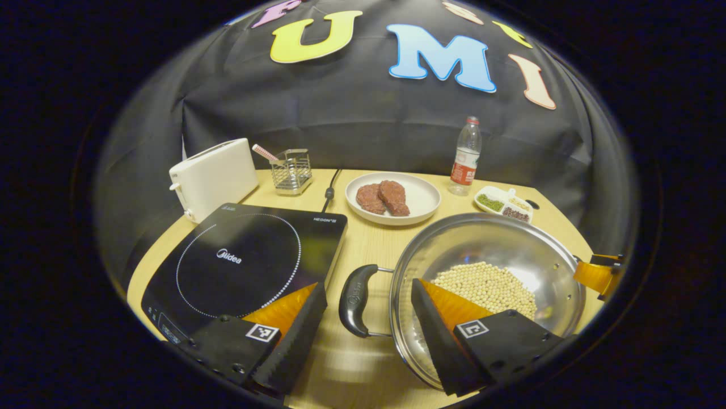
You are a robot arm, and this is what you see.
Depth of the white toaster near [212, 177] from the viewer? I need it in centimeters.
30.8 centimeters
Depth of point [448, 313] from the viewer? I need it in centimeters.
8.5 centimeters
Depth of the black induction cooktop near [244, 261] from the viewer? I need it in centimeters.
18.4 centimeters
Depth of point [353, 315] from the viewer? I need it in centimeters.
11.0 centimeters
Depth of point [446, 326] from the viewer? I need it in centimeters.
7.2 centimeters
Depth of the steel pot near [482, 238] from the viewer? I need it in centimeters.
22.9 centimeters
